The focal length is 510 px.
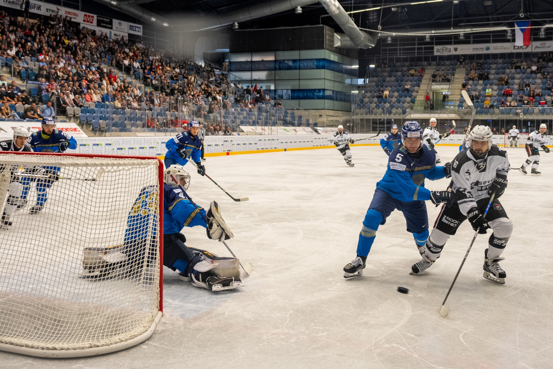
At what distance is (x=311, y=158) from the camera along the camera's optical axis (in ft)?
61.8

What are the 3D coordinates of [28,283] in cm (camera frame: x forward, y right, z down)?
(369, -178, 71)

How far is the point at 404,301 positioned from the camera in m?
3.63

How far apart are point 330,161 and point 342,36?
18.5 metres

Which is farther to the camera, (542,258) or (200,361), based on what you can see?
(542,258)

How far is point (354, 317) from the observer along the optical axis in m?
3.30

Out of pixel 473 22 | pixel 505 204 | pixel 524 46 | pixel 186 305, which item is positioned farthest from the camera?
pixel 473 22

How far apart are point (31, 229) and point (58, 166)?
3.70ft

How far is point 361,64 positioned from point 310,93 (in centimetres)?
663

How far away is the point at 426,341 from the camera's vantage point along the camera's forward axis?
2936 mm

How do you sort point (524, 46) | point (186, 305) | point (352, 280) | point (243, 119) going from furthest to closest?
point (524, 46)
point (243, 119)
point (352, 280)
point (186, 305)

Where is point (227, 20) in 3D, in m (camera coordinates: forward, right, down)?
(28.98, -2.75, -9.26)

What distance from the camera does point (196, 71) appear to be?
86.8 ft

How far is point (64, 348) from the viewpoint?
9.01ft

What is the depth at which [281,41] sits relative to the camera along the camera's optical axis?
33.3 metres

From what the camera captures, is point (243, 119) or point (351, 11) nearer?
point (243, 119)

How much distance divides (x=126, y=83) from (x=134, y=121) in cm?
352

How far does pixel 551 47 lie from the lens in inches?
1293

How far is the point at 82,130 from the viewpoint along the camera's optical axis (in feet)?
45.9

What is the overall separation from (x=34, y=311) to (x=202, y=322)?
3.61ft

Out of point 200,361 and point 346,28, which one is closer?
point 200,361

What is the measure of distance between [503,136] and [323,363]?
2649 cm

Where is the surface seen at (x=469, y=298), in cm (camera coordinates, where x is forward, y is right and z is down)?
(369, 138, 82)
